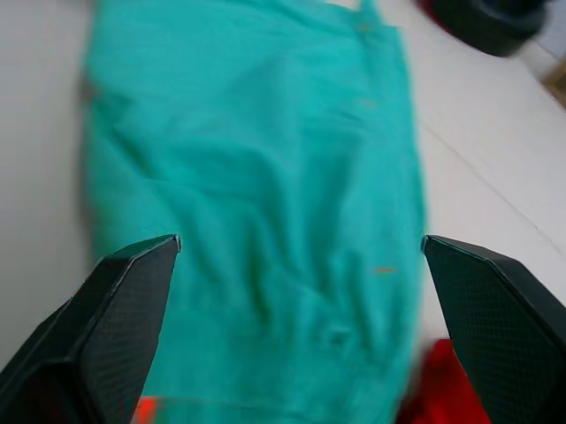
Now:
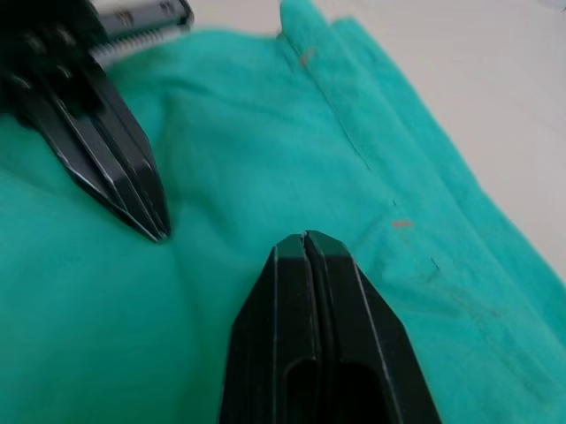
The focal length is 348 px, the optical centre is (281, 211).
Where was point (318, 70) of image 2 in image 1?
out of view
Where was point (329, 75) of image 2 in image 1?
out of view
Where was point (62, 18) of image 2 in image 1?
out of view
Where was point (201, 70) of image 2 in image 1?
out of view
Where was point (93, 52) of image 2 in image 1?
out of view
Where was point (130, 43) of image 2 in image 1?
out of view
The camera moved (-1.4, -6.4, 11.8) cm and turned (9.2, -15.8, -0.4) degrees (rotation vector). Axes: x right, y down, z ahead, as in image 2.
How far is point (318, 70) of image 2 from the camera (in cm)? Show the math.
Match in image 1: out of view, so can't triangulate
Estimated depth ≈ 16.8 cm
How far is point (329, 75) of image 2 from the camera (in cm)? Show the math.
Match in image 1: out of view, so can't triangulate
Estimated depth ≈ 16.7 cm
